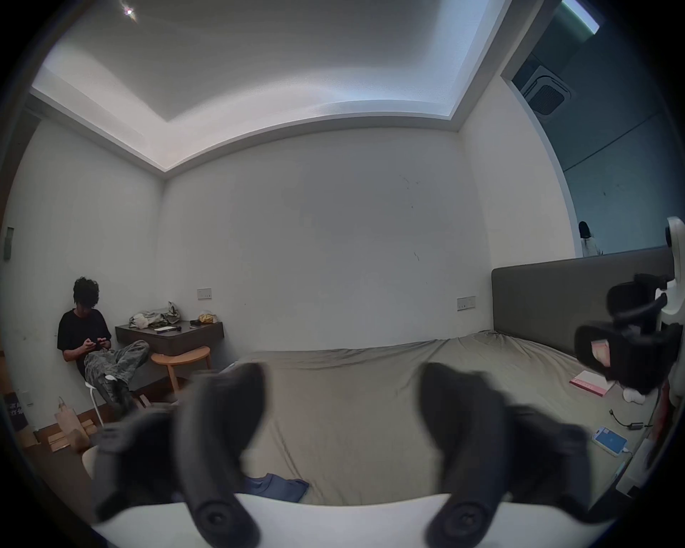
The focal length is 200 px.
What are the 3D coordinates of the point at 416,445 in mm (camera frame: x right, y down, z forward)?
(220, 506, 435)

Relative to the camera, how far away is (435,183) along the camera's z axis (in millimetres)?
1452

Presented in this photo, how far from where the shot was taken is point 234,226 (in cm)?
153.7

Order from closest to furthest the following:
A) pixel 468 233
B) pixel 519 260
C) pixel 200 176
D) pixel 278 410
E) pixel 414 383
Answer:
1. pixel 278 410
2. pixel 414 383
3. pixel 519 260
4. pixel 468 233
5. pixel 200 176

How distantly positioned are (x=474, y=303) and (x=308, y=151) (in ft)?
6.16

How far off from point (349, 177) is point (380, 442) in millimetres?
1644

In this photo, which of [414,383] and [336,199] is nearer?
[414,383]

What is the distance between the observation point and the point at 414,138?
147.8 cm

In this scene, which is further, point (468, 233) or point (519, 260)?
point (468, 233)

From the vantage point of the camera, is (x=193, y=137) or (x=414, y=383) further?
(x=193, y=137)

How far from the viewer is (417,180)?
1461 mm

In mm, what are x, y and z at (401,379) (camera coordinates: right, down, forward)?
(289, 516, 888)

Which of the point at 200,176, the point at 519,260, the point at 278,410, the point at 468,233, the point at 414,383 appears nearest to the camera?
the point at 278,410

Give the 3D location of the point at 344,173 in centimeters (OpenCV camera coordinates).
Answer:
(1.3, -81.7, 149.8)

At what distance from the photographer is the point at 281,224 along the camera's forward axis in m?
1.51

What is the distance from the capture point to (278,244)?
1505mm

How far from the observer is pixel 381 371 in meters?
1.01

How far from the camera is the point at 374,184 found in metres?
1.48

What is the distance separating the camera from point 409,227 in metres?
1.45

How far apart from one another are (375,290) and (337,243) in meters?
0.44

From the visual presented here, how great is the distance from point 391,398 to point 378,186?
142.9 cm

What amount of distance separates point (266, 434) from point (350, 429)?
0.29 metres

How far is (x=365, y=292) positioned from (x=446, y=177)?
3.894 ft
